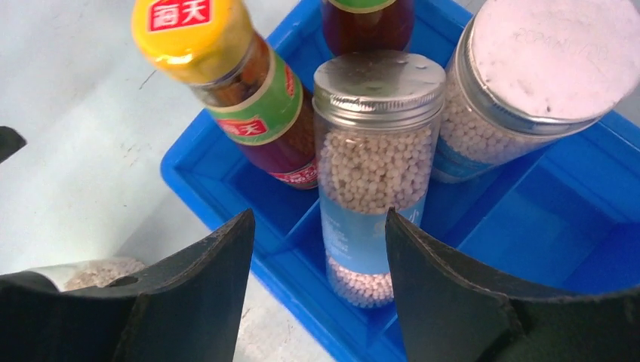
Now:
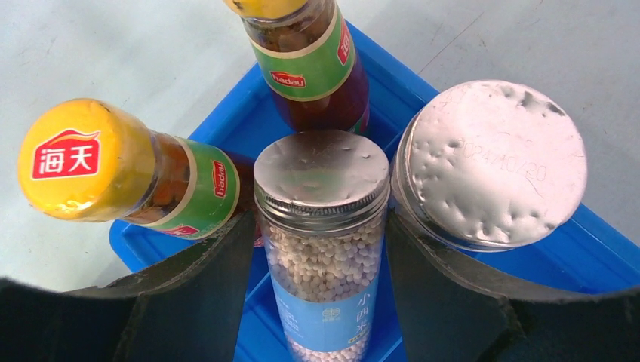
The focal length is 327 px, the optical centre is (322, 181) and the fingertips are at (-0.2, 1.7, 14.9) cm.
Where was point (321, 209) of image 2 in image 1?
[385, 104]
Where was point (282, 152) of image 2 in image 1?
[340, 65]
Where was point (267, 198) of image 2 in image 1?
[332, 99]
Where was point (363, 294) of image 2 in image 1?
[413, 210]
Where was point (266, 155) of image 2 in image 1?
[326, 67]
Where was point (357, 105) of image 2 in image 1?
[405, 29]
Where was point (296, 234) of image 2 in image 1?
[356, 134]
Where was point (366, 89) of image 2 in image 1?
[412, 13]
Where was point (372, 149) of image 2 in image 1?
[426, 62]
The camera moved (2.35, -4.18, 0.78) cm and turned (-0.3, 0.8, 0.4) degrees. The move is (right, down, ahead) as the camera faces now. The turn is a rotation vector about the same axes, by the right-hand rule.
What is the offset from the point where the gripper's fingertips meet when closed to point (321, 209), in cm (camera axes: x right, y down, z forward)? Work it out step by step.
Same point in image 1: (385, 104)
Lens distortion: small
Corrected for the turn = (385, 104) rotated by (0.3, -0.8, -0.4) degrees = (380, 102)
Shift in y = 102 - 209 = -107 px
Pixels from centre = 102 - 181 = -79 px
Depth = (focal length × move down - pixels from centre × move ahead) / shift = (327 × (-4.18) - (-79) × 0.78) / (-107) = (-1366.86 - (-61.62)) / (-107) = -1305.24 / (-107) = 12.2 cm
Right of the camera = (x - centre x) × depth / focal length = (321 - 322) × 12.2 / 327 = 0.0 cm
Down from the camera = (y - centre y) × depth / focal length = (209 - 181) × 12.2 / 327 = 1.0 cm
Offset = (right, down, depth) - fingertips = (0.0, 1.0, 12.2) - (-0.2, 1.7, 14.9) = (0.2, -0.7, -2.7) cm
Between the fingers? no
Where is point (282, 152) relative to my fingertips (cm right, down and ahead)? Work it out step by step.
Same point in image 1: (340, 65)
Lens distortion: small
Corrected for the turn = (340, 65) rotated by (0.3, -0.8, -0.4) degrees = (335, 63)
Shift in y = 63 - 152 = -89 px
Pixels from centre = 63 - 181 = -118 px
Depth = (focal length × move down - pixels from centre × move ahead) / shift = (327 × (-4.18) - (-118) × 0.78) / (-89) = (-1366.86 - (-92.04)) / (-89) = -1274.82 / (-89) = 14.3 cm
Right of the camera = (x - centre x) × depth / focal length = (282 - 322) × 14.3 / 327 = -1.7 cm
Down from the camera = (y - centre y) × depth / focal length = (152 - 181) × 14.3 / 327 = -1.3 cm
Offset = (right, down, depth) - fingertips = (-1.7, -1.3, 14.3) - (-0.2, 1.7, 14.9) = (-1.5, -3.0, -0.6) cm
Between the fingers? no
